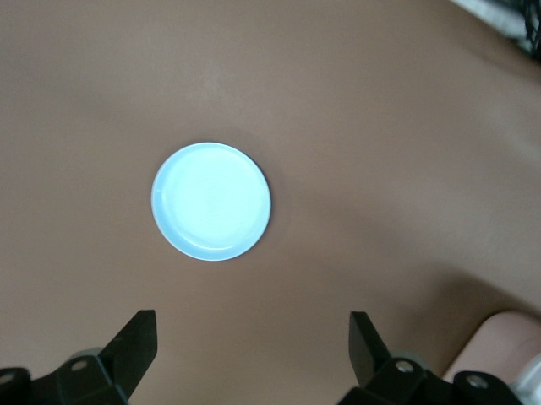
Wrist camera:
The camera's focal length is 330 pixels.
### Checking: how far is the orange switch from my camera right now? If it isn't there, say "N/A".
N/A

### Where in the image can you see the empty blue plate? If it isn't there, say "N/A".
(210,201)

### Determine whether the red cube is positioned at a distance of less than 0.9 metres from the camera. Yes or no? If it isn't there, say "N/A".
N/A

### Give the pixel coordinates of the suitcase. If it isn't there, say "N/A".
N/A

